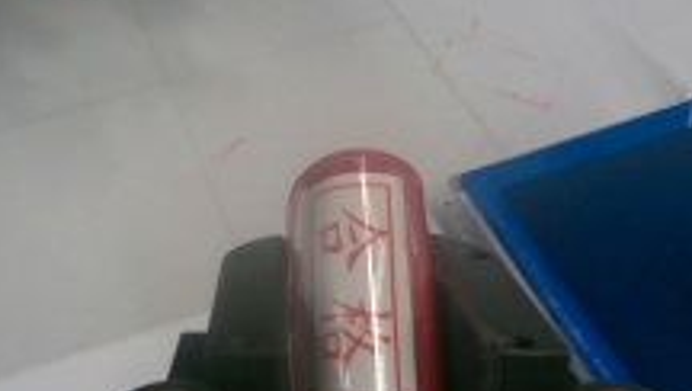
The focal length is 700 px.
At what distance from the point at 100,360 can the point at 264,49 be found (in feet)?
0.437

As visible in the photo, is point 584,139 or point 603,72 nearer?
point 584,139

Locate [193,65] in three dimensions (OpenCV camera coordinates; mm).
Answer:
(-56, -47, 256)

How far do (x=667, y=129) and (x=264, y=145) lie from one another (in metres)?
0.124

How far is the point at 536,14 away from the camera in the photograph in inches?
10.94

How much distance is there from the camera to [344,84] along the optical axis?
25.1 cm

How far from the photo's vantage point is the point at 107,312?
19.1 centimetres

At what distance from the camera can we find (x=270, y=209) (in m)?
0.216

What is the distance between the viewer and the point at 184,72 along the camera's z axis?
25.4 cm

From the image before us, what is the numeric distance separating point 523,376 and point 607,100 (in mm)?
201

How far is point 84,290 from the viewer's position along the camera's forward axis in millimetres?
195

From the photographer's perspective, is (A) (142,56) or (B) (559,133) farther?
(A) (142,56)

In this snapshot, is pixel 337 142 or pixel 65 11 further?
pixel 65 11

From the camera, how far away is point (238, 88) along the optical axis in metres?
0.249

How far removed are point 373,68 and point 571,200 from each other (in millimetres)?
91

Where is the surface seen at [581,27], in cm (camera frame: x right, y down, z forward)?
(8.7, -6.2, 27.3)

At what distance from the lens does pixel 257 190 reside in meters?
0.220

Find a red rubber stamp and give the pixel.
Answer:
[360,309]
